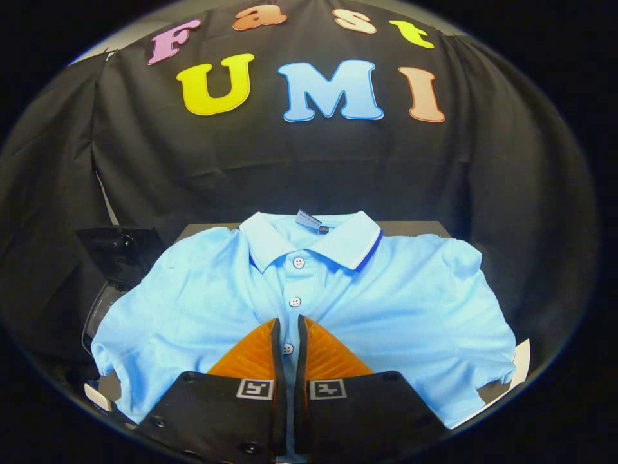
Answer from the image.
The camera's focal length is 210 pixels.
Q1. Give the 3D distance separating the light blue short-sleeved polo shirt at x=391, y=309 and the spot at x=253, y=209.
A1. 782 mm.

Q2. The spot at x=453, y=293 vs the spot at x=192, y=361: how much deeper into the scene is the first?
A2. 44 mm.

Q3. Find the depth of the light blue short-sleeved polo shirt at x=391, y=309.
A3. 141 mm.

Q4. Please estimate how far the spot at x=192, y=361 lies from the spot at x=427, y=157.
A4. 933 mm.

Q5. The spot at x=427, y=157 — depth?
A5. 702 mm.

Q6. What distance separates the spot at x=168, y=304 from the camera?
A6. 142 mm.

Q7. Could you figure out which of the spot at x=375, y=129 and the spot at x=253, y=209 is farther away?
A7. The spot at x=253, y=209.

